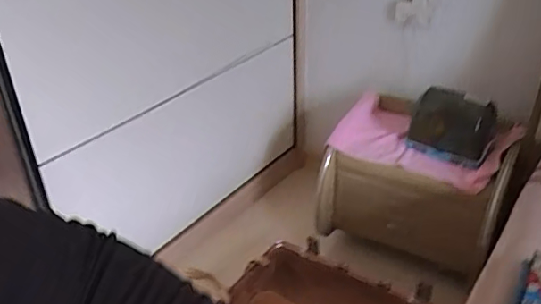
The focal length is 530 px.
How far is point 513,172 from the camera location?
156.7 cm

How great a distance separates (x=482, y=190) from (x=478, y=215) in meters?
0.095

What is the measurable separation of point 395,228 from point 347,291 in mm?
322

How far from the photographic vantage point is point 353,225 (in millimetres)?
2000

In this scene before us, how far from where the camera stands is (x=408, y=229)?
5.960 feet

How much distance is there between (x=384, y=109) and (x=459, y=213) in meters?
0.574

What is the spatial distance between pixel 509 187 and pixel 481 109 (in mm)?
256

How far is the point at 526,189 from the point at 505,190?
7.75 inches

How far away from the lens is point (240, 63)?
8.159 feet

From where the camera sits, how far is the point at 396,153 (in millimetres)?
1905

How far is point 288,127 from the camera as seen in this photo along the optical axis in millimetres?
2468

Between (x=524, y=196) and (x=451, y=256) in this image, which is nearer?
(x=524, y=196)

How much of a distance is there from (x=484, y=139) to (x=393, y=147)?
32.9 centimetres

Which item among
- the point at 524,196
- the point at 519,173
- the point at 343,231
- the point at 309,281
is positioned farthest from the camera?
the point at 343,231

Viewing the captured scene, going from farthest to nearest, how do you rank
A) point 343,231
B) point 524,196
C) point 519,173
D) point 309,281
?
1. point 343,231
2. point 309,281
3. point 519,173
4. point 524,196

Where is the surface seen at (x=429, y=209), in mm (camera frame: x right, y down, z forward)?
(516, 186, 1709)

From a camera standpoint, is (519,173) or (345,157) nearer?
(519,173)

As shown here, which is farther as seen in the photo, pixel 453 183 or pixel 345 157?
pixel 345 157

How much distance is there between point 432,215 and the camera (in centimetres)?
171.4

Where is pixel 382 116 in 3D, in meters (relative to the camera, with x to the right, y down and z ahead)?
(0.441, -0.139, 2.080)

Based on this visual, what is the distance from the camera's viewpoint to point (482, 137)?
65.44 inches

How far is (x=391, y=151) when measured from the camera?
1886 millimetres

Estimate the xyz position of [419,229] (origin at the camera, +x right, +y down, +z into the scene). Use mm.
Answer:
(504, 262, 1791)
